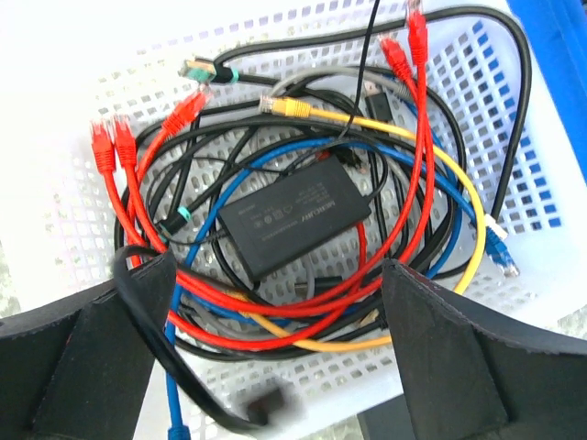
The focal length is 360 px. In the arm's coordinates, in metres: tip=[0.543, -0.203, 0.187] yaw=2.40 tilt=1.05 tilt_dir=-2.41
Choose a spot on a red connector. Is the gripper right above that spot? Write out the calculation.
Red connector: pixel (103, 147)
Where the gripper would land: (261, 271)
Offset right in the image ≈ -0.114 m
Offset up in the image ≈ 0.086 m
Image right, in the arm's axes = (cos(yaw), sin(yaw)) = (cos(2.40), sin(2.40)) = (-0.737, 0.675)
Image up, in the arm's axes = (-sin(yaw), cos(yaw)) = (-0.675, -0.737)
Move = offset right × image right + offset up × image up = -0.114 × (-0.737, 0.675) + 0.086 × (-0.675, -0.737) = (0.026, -0.140) m
New position = tip + move = (0.543, -0.203) + (0.026, -0.140) = (0.569, -0.343) m
Distance to move = √(0.026² + (-0.140)²) = 0.142 m
Lined up (within 0.02 m)? 0.142 ≥ 0.02, so no
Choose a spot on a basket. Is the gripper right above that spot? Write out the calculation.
Basket: pixel (108, 61)
Where the gripper would land: (261, 271)
Offset right in the image ≈ -0.102 m
Offset up in the image ≈ 0.129 m
Image right, in the arm's axes = (cos(yaw), sin(yaw)) = (cos(2.40), sin(2.40)) = (-0.737, 0.675)
Image up, in the arm's axes = (-sin(yaw), cos(yaw)) = (-0.675, -0.737)
Move = offset right × image right + offset up × image up = -0.102 × (-0.737, 0.675) + 0.129 × (-0.675, -0.737) = (-0.012, -0.164) m
New position = tip + move = (0.543, -0.203) + (-0.012, -0.164) = (0.531, -0.367) m
Distance to move = √((-0.012)² + (-0.164)²) = 0.164 m
Lined up (within 0.02 m)? 0.164 ≥ 0.02, so no
